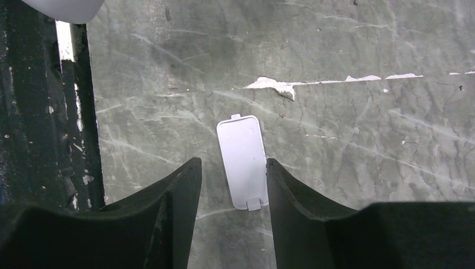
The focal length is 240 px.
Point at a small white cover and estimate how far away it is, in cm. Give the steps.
Location: (240, 135)
Endpoints: (235, 115), (254, 209)
Size in the image = √((254 − 235)² + (209 − 115)²) = 96 px
Physical size ≈ 6.5 cm
Distance = focal length × physical size / size in the image = 240 × 6.5 / 96 = 16.2 cm
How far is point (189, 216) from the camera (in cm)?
11.7
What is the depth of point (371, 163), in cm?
16.1
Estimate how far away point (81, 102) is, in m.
0.162
